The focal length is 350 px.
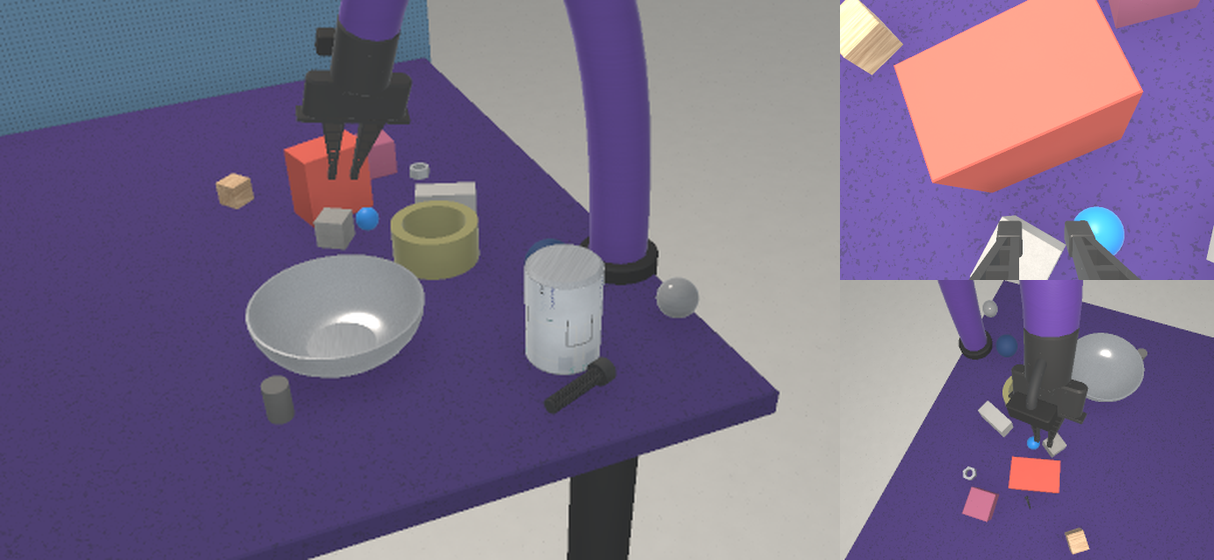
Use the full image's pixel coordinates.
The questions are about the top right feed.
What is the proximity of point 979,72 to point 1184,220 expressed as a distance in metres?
0.150

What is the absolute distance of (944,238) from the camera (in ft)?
0.759

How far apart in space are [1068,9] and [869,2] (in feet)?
0.667

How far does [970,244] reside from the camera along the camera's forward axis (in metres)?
0.227

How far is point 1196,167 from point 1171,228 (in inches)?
1.55

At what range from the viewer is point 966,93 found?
146 millimetres

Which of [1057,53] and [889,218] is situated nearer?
[1057,53]

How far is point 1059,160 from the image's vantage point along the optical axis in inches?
8.27

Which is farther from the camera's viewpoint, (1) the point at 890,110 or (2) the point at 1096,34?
(1) the point at 890,110

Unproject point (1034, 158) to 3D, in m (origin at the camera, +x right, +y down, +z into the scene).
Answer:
(0.004, 0.009, 0.175)

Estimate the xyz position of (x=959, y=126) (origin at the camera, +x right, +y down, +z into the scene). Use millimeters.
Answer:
(-28, -6, 143)

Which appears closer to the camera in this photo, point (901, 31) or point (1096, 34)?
point (1096, 34)

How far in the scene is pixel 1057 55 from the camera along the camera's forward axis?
0.465ft

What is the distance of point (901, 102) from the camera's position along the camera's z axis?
25.6cm

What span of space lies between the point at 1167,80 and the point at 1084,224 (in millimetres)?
130

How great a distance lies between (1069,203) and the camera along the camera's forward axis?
0.222 metres

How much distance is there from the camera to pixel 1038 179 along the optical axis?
0.749 ft
